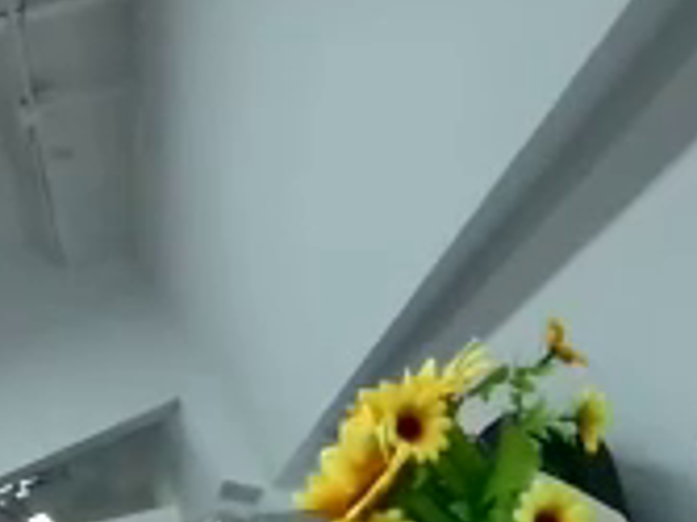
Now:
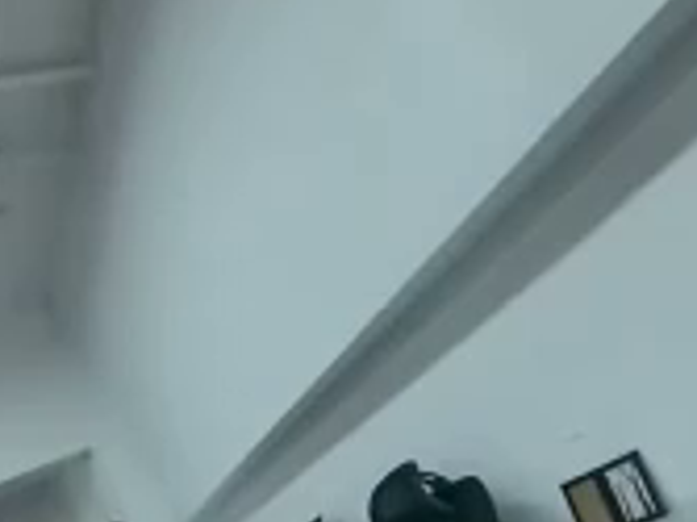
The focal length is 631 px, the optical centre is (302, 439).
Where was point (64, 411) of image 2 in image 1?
[147, 361]
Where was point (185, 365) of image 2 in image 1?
[261, 305]
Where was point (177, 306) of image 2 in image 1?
[247, 240]
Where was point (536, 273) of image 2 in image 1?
[667, 161]
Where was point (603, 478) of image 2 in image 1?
out of view
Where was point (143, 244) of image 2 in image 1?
[207, 173]
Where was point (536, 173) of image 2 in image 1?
[658, 20]
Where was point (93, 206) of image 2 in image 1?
[156, 138]
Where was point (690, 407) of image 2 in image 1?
out of view
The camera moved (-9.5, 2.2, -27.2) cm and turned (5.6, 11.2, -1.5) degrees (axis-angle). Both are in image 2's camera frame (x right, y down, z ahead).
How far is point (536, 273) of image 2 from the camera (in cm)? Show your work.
Match in image 1: (667, 161)
Lens distortion: too large to triangulate
Depth by eye ≈ 123.4 cm
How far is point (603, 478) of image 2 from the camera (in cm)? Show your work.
Match in image 1: out of view, so can't triangulate
Depth by eye ≈ 127.1 cm
